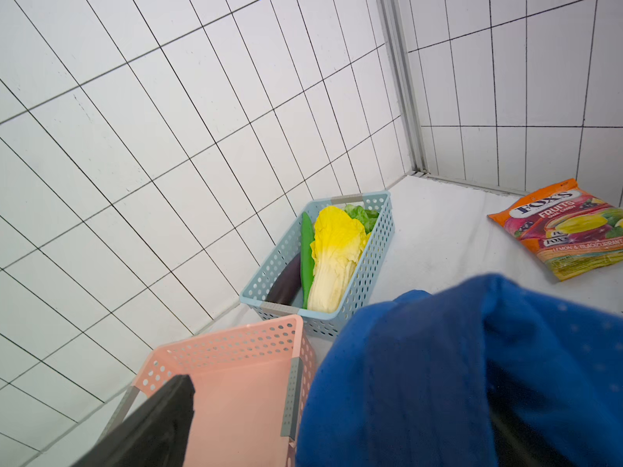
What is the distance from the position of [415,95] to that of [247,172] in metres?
0.425

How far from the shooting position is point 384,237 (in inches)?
19.08

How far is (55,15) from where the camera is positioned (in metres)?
0.349

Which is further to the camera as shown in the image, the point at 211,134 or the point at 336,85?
the point at 336,85

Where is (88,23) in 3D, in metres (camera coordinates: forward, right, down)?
(0.366, -0.316, -0.277)

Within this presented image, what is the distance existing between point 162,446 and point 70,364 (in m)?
0.583

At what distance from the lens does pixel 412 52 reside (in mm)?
569

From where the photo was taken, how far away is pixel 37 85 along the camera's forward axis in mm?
357

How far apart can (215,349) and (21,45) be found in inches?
18.63

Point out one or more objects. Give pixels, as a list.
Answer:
- lifted cap fabric (445, 363)

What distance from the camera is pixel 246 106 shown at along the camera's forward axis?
0.506 meters

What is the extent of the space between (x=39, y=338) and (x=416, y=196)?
74.9 cm

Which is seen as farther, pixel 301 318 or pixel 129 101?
pixel 129 101

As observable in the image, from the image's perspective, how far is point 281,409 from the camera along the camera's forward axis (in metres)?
0.354

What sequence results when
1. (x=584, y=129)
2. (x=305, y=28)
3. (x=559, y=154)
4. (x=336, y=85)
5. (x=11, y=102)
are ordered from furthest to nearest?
1. (x=336, y=85)
2. (x=305, y=28)
3. (x=559, y=154)
4. (x=584, y=129)
5. (x=11, y=102)

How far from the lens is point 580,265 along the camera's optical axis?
1.054ft

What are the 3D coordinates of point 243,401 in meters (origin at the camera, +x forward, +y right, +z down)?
(0.382, -0.100, 0.232)

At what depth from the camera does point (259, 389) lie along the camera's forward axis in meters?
0.388
